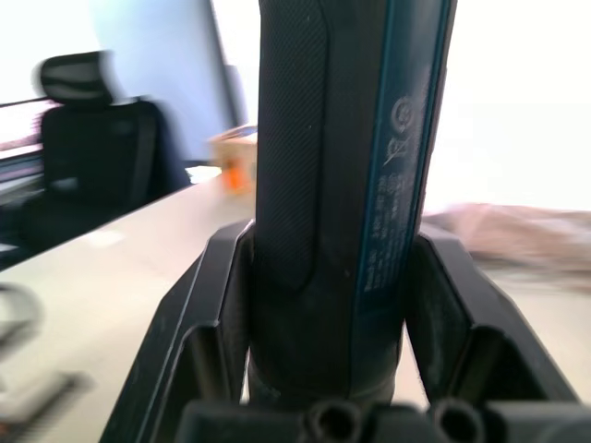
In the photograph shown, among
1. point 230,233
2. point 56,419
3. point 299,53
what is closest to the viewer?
point 299,53

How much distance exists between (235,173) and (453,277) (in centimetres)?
67.4

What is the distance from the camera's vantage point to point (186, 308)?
0.061 metres

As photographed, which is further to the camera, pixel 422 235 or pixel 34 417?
pixel 34 417

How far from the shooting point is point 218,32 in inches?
39.61

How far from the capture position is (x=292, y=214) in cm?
6.9

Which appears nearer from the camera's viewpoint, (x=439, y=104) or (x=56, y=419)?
(x=439, y=104)

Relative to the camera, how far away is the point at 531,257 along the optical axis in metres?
0.426

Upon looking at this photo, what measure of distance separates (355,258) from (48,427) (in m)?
0.395

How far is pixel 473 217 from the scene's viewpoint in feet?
1.654

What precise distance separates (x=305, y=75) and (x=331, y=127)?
0.010 meters

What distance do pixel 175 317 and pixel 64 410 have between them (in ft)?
1.255

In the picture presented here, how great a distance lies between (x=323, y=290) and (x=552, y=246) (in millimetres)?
470

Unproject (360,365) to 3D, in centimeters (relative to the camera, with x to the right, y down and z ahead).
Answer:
(1.4, 3.1, 7.7)

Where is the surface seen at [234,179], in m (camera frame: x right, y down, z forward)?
(-0.125, -0.085, 0.724)

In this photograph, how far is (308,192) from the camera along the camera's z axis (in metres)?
0.066

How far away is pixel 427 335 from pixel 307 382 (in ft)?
0.093

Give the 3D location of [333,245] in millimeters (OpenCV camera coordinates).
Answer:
(7, 4, 67)

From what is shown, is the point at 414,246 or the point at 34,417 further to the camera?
the point at 34,417

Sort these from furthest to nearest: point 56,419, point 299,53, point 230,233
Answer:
point 56,419 → point 230,233 → point 299,53

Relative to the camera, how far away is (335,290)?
0.070 meters

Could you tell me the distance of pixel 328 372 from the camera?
0.254ft

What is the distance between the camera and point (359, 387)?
0.260ft
